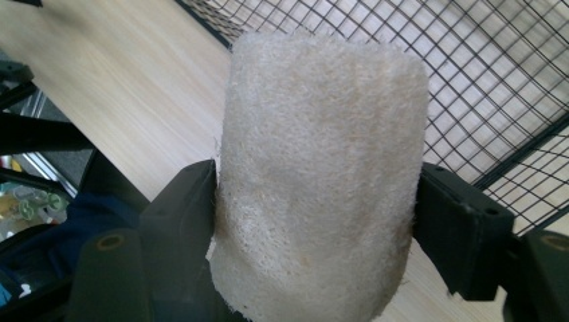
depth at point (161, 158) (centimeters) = 30.4
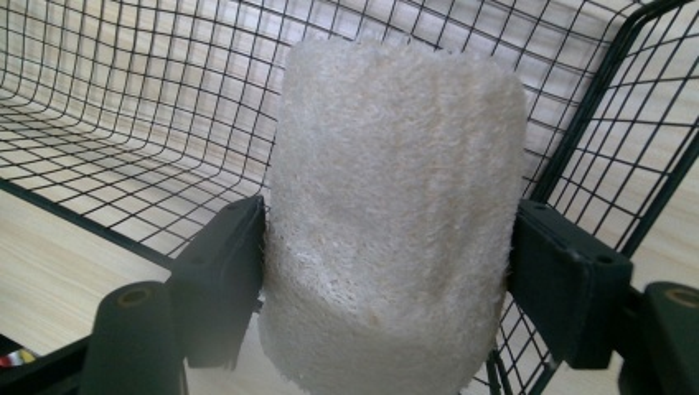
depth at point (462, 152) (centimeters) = 6.9
